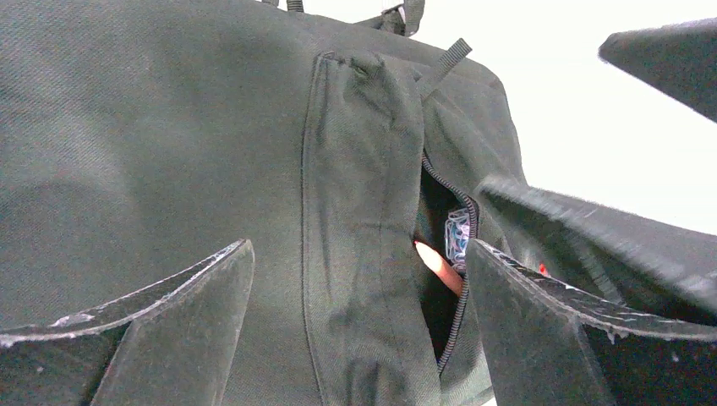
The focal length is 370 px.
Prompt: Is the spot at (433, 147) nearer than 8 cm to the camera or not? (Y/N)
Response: N

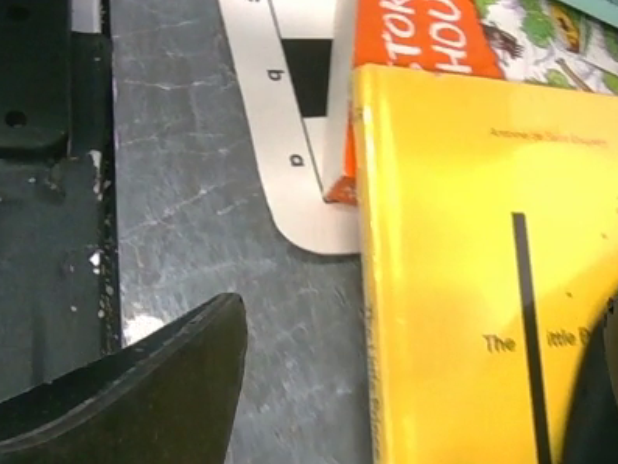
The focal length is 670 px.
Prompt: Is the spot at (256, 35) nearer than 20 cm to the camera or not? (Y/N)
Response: N

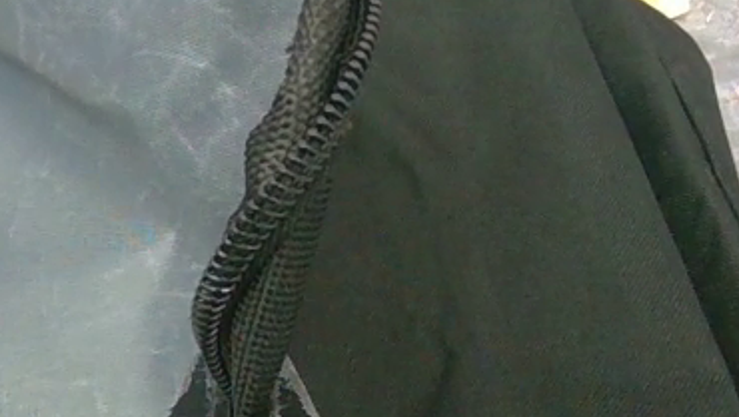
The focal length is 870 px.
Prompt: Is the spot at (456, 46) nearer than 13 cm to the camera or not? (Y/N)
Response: N

